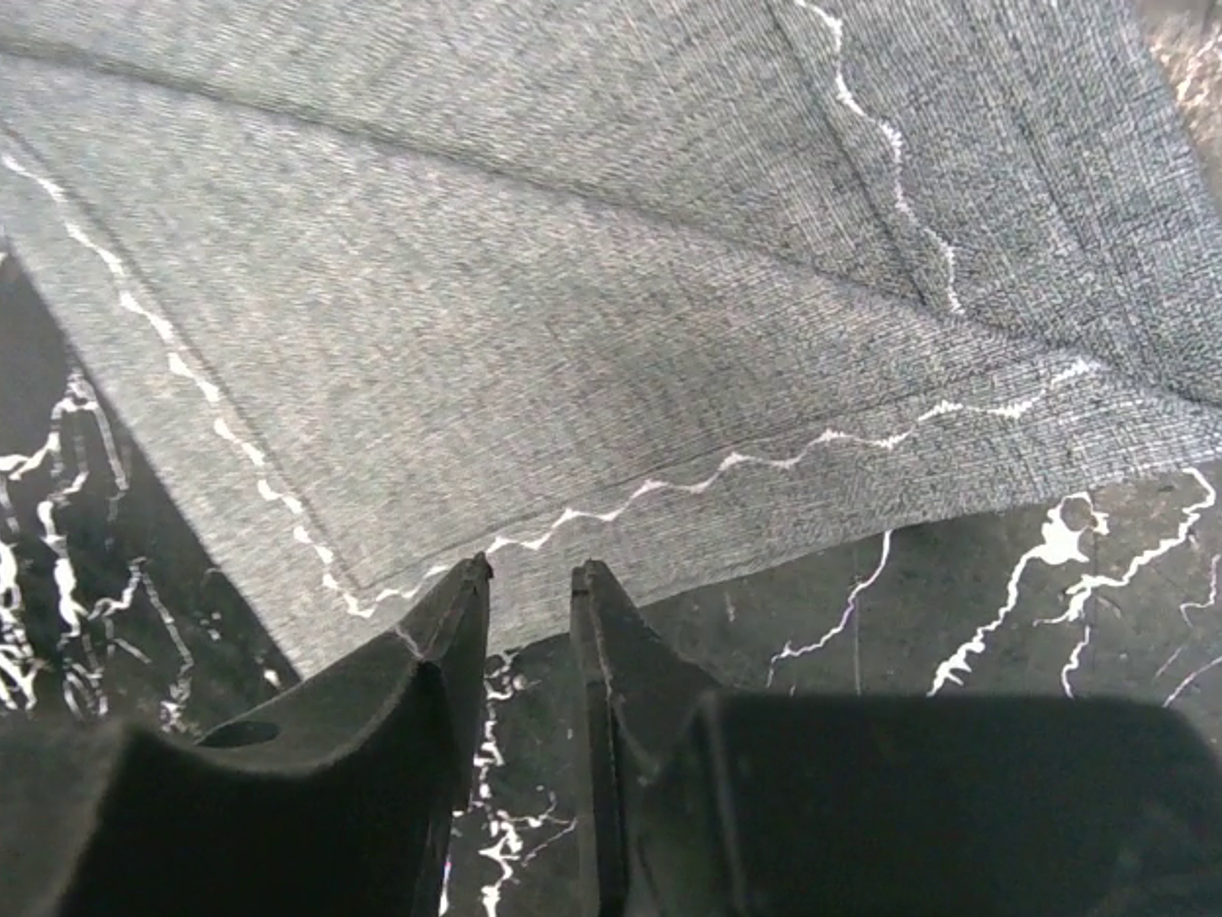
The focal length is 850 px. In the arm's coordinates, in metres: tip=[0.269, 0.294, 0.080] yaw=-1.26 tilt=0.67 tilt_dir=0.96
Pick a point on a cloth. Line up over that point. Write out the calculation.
Cloth: pixel (684, 289)
Where the gripper would land: (644, 469)
Offset right in the picture: about 0.009 m
Offset up in the picture: about 0.043 m
Picture right, in the arm's axes = (cos(yaw), sin(yaw)) = (cos(-1.26), sin(-1.26)) = (0.306, -0.952)
Picture up, in the arm's axes = (-sin(yaw), cos(yaw)) = (0.952, 0.306)
Move = offset right * picture right + offset up * picture up = 0.009 * (0.306, -0.952) + 0.043 * (0.952, 0.306) = (0.044, 0.005) m
New position = tip + move = (0.269, 0.294) + (0.044, 0.005) = (0.313, 0.299) m
Length of the move = sqrt(0.044^2 + 0.005^2) = 0.044 m
Lined up to begin with (within 0.02 m)? 0.044 >= 0.02, so no
